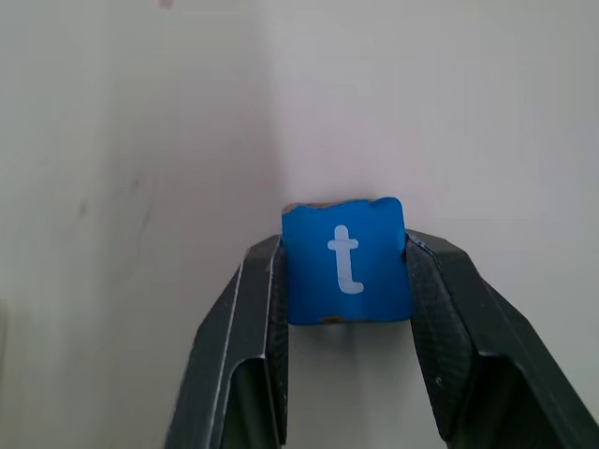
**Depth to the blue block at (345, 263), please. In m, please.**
0.096 metres

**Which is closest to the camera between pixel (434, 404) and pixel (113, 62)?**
pixel (434, 404)

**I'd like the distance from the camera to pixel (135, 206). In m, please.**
0.110 metres

